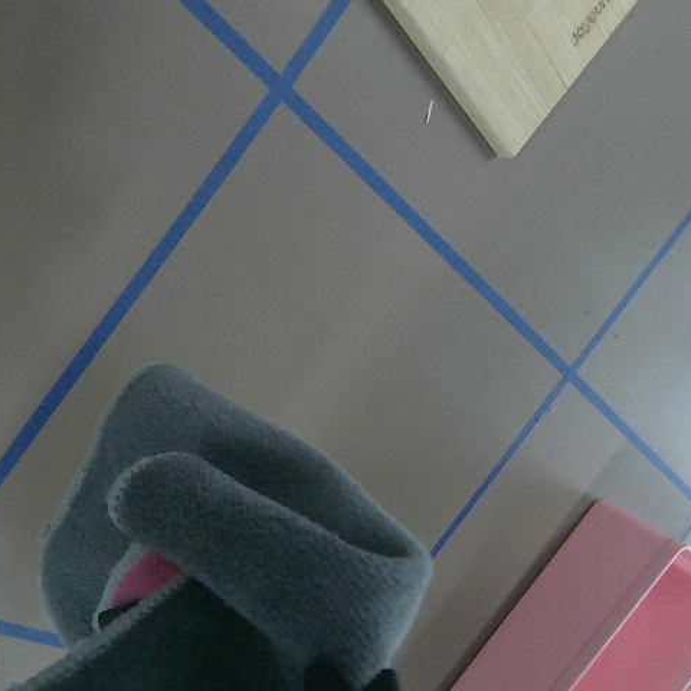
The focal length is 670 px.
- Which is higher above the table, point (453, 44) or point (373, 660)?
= point (373, 660)
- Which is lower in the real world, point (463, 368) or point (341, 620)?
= point (463, 368)
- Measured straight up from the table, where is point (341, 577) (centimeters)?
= 29.5
